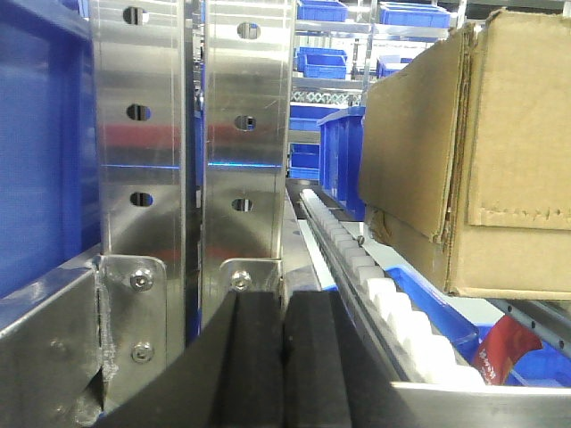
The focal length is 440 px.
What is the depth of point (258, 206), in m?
0.26
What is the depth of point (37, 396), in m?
0.22
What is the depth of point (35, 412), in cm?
21.8
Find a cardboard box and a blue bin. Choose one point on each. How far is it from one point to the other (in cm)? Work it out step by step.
Cardboard box: at (465, 180), depth ≈ 29.1 cm
Blue bin: at (342, 127), depth ≈ 74.4 cm
Offset across the image ≈ 10.6 cm
Depth offset = 74.4 − 29.1 = 45.3 cm
Straight-line distance = √(offset across the image² + depth offset²) = √(10.6² + 45.3²) = 46.5 cm
